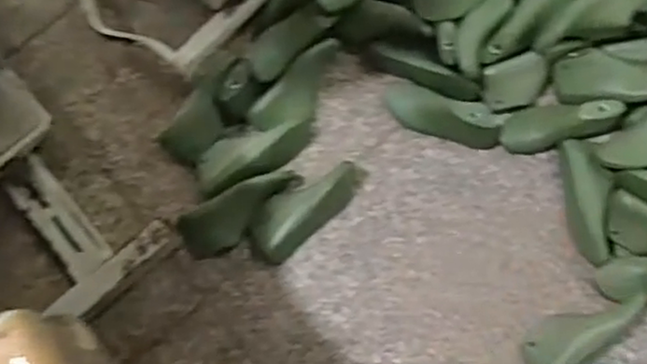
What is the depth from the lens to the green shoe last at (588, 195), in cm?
106.5
